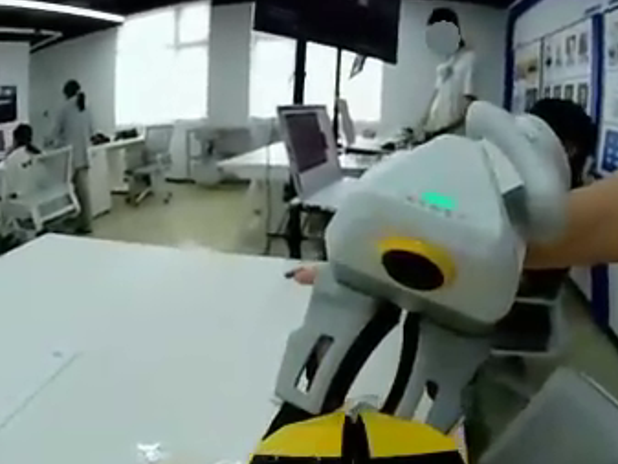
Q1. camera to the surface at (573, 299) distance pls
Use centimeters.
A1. Around 221.2 centimeters.

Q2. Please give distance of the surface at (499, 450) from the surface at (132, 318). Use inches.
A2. Close to 24.3 inches.

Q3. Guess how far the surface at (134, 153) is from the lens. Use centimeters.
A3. It's about 460.7 centimeters away.

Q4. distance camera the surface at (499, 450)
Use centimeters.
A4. The surface at (499, 450) sits about 31.8 centimeters away.

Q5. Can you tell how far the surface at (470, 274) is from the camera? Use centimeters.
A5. Its depth is about 12.0 centimeters.

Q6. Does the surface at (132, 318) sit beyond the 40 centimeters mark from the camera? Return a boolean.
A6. true

